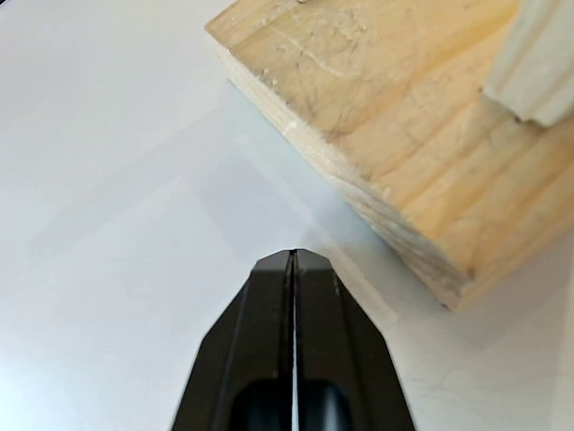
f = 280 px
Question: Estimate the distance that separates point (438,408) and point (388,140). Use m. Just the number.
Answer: 0.083

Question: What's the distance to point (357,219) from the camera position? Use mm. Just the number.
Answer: 112

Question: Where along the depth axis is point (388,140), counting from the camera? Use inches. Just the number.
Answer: 3.6

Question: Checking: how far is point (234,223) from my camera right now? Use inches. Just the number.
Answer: 4.7

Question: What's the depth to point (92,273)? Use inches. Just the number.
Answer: 4.8

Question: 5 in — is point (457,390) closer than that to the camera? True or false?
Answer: true

